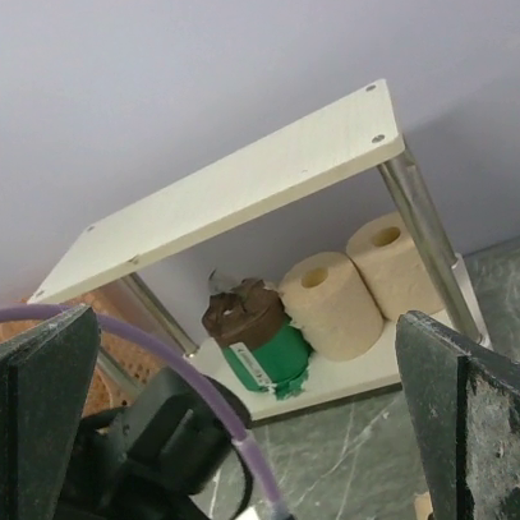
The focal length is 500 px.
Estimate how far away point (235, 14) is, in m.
0.671
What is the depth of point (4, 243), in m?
0.926
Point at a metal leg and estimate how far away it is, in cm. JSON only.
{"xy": [400, 171], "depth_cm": 47.8}
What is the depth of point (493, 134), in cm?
71.6
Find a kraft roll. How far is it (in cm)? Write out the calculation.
Position in the image: (328, 303)
Edges: (304, 259), (357, 355)
Apparent size = sqrt((357 - 304)^2 + (355 - 259)^2) = 110 px
Real size ≈ 15.2 cm
Distance from the camera = focal length * real size / apparent size = 500 * 15.2 / 110 = 69.1 cm
